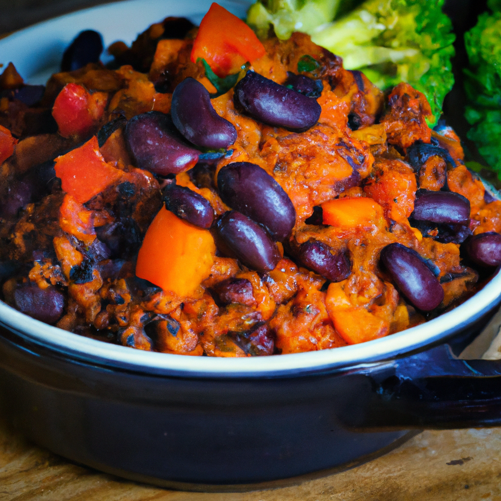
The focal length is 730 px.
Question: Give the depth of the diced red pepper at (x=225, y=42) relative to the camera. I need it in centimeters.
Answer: 15.5 cm

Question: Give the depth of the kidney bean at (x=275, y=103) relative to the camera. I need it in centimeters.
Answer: 13.5 cm

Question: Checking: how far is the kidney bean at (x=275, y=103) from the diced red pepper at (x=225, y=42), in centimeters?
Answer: 2.8 cm

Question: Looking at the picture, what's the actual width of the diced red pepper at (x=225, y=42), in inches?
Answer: 0.5 in

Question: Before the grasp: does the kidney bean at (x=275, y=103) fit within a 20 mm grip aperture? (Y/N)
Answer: Y

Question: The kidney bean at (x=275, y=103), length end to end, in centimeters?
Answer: 1.7 cm

